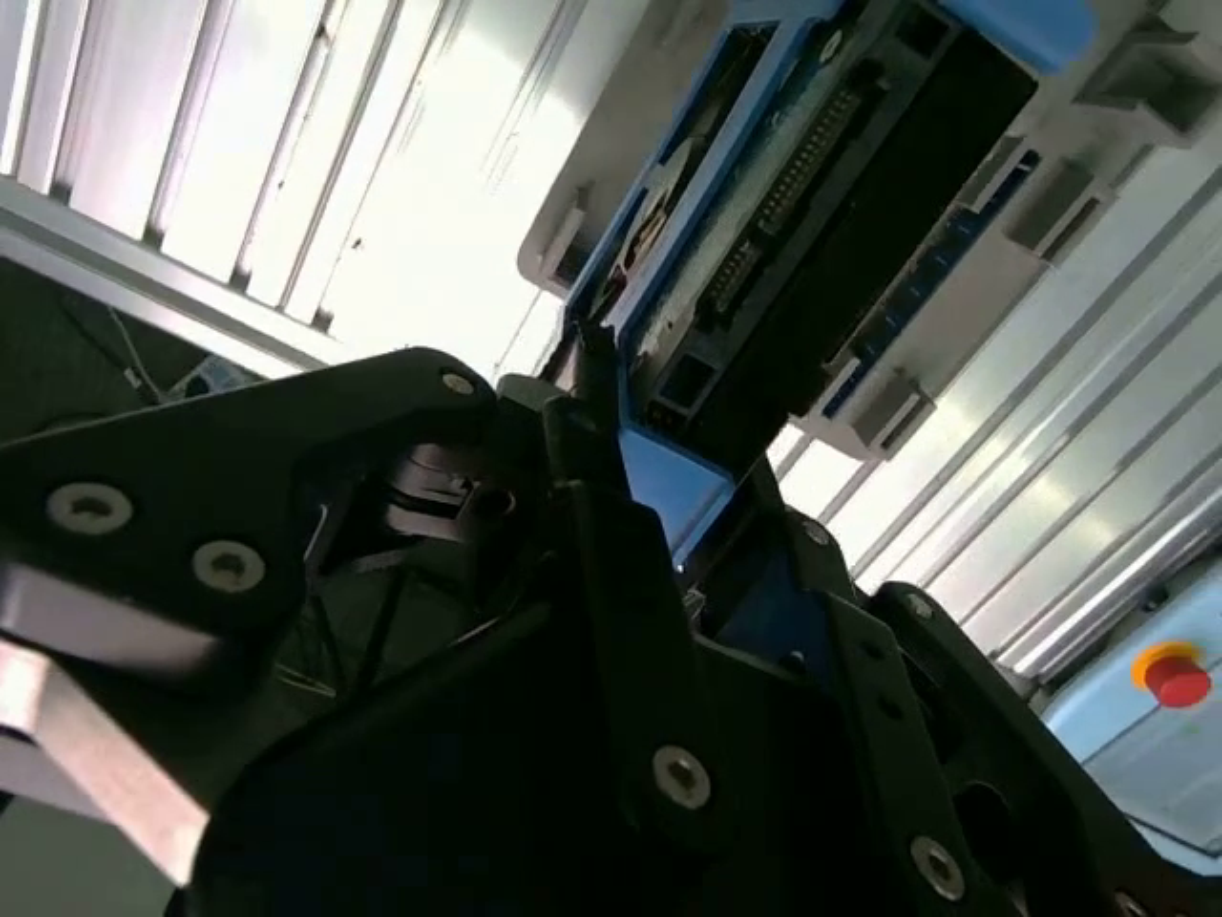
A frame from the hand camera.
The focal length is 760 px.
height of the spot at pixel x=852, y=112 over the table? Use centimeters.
23.6 cm
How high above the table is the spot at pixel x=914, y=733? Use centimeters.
28.8 cm
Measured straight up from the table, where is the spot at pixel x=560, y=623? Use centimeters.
28.1 cm
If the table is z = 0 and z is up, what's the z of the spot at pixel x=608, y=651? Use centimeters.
29.1 cm
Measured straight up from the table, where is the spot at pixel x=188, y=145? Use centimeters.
0.0 cm
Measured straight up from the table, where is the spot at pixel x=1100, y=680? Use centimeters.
3.3 cm
